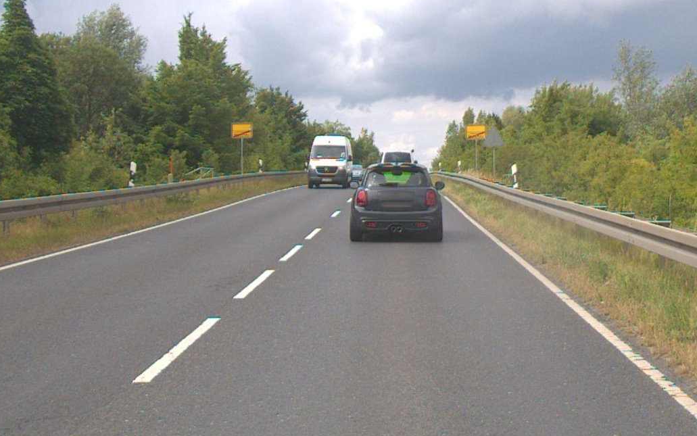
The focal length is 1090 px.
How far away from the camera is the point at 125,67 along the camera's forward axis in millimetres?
60042

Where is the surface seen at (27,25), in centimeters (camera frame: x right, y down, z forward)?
(-910, -524, 3149)

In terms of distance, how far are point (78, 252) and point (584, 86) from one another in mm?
58145

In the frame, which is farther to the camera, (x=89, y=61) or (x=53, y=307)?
(x=89, y=61)

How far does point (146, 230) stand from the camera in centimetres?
2297

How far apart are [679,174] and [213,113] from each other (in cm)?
3902

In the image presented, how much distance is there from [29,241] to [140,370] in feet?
37.3

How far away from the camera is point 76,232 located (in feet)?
67.2

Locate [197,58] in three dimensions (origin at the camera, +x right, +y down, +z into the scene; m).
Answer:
(-8.09, -8.19, 59.01)

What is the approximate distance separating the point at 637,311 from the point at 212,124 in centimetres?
4837

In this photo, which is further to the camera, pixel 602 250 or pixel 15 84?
pixel 15 84

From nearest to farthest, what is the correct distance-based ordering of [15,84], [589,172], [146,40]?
[589,172], [15,84], [146,40]

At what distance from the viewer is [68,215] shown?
22355 mm

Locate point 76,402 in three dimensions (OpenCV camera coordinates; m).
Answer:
(-1.68, 1.08, 6.99)

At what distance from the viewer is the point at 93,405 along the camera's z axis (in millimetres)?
6923

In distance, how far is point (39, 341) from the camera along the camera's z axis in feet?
30.2

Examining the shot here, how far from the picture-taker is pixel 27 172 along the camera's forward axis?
96.0 ft

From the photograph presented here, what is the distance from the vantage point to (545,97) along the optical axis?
5994 cm

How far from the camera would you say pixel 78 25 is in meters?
71.6

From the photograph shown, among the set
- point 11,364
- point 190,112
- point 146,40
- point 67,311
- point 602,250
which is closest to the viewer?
point 11,364

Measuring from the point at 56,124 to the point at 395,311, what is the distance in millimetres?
22627

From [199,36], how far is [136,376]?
56.4 meters

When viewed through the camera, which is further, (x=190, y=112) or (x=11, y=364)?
(x=190, y=112)
